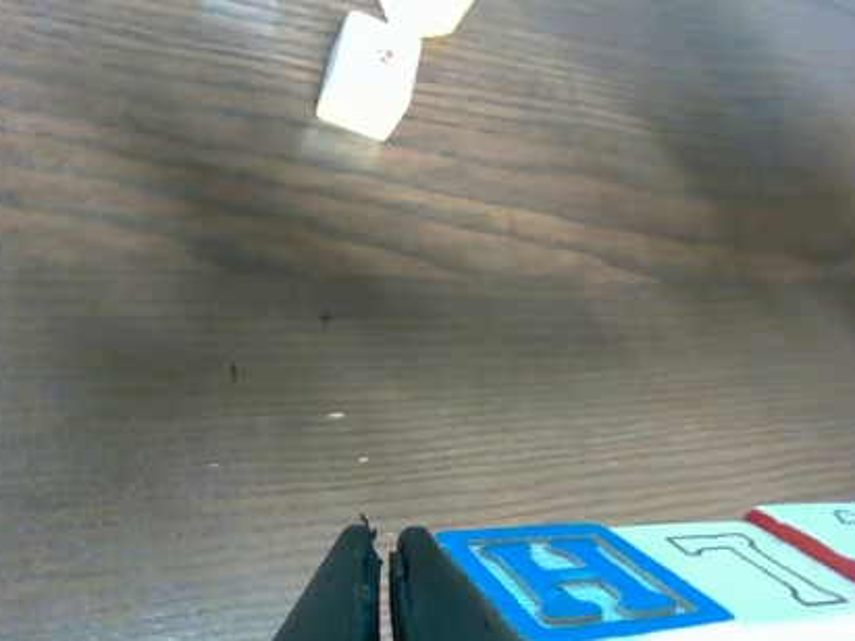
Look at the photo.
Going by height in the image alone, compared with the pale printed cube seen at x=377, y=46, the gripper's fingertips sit lower.
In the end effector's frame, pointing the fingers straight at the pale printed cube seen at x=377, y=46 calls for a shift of 0.3 cm left and 5.5 cm up.
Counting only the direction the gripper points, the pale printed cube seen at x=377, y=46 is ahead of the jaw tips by 19.5 cm.
